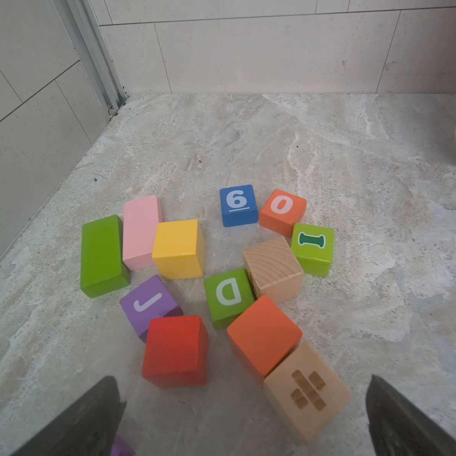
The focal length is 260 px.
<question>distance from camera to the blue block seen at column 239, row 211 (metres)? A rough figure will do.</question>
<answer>0.20 metres</answer>
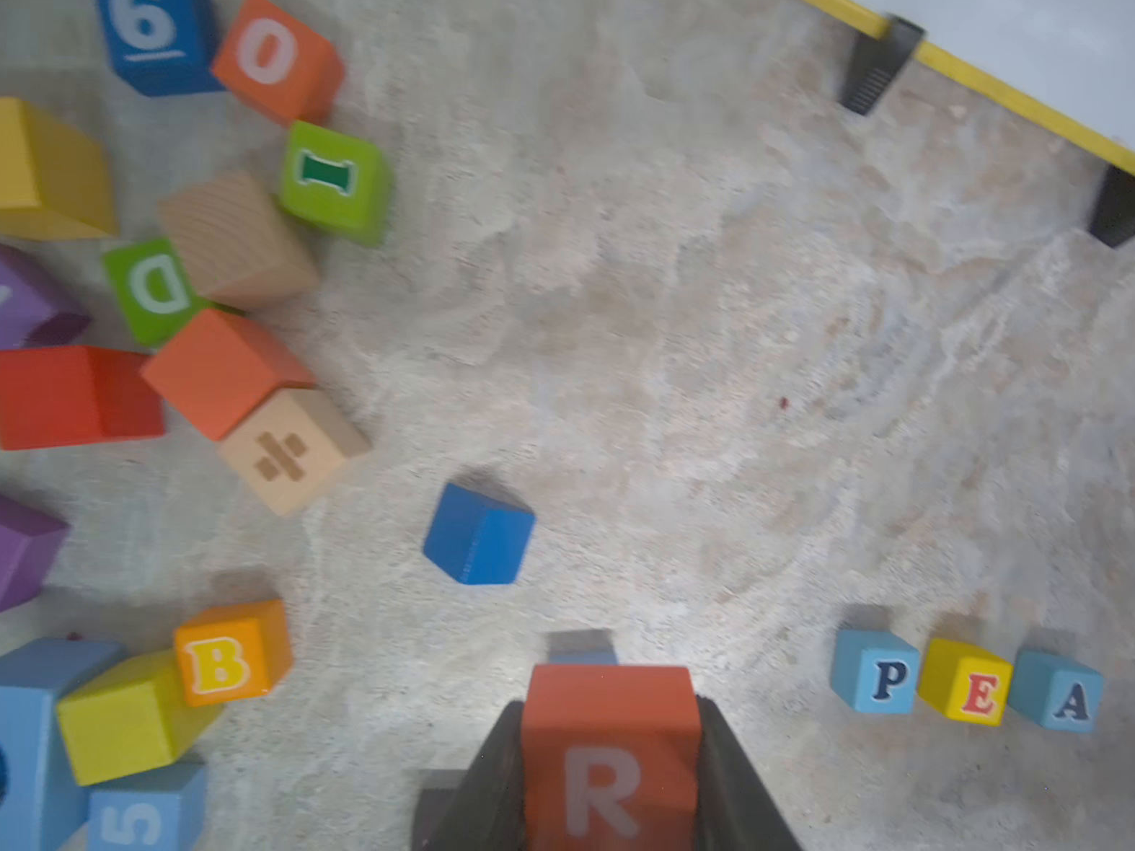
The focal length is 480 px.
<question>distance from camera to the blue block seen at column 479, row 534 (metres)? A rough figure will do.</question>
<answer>0.18 metres</answer>
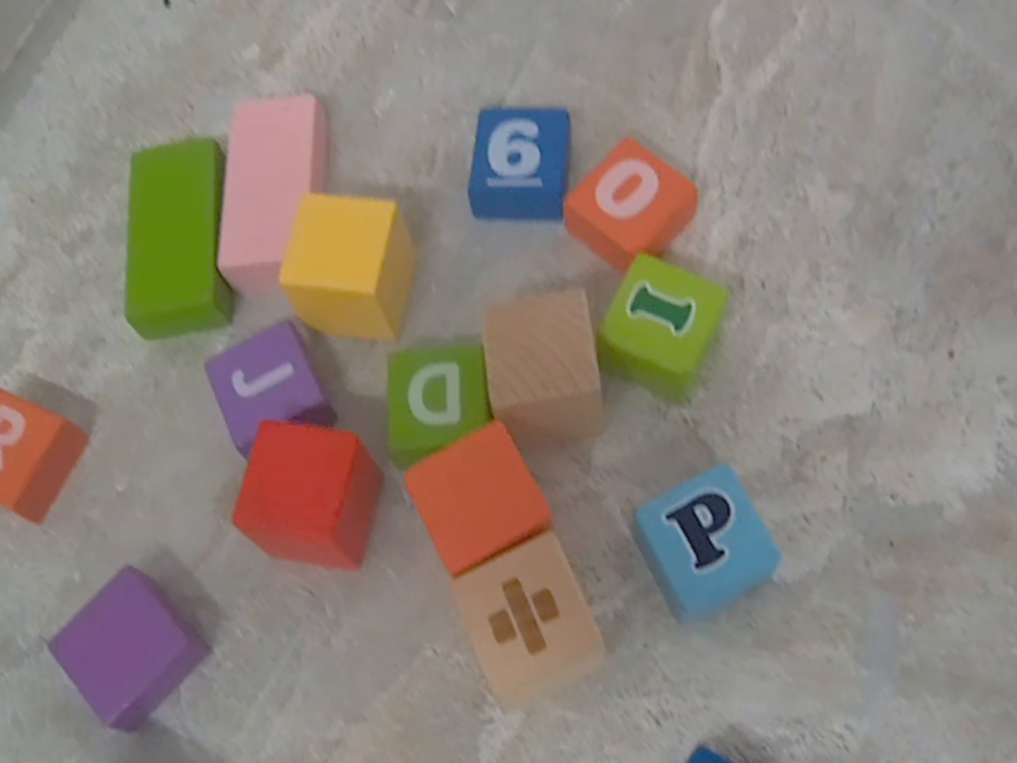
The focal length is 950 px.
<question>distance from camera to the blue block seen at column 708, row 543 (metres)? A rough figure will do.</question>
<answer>0.24 metres</answer>
